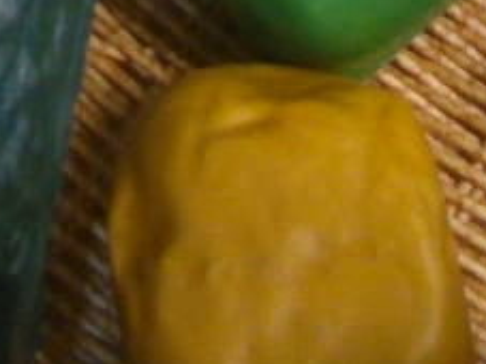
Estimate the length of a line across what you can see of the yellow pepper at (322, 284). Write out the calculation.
Actual size ~ 5.1 cm
Edges: (120, 317), (456, 263)
Size in pixels = sqrt((456 - 120)**2 + (317 - 263)**2) = 340 px
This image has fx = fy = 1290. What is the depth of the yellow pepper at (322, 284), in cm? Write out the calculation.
Distance from the camera = focal length * actual size / size in pixels = 1290 * 5.1 / 340 = 19.3 cm
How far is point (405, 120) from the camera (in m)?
0.205
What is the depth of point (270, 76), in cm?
21.5
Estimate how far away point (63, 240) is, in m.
0.249
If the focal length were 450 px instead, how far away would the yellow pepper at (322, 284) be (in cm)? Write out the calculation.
Distance from the camera = focal length * actual size / size in pixels = 450 * 5.1 / 340 = 6.8 cm
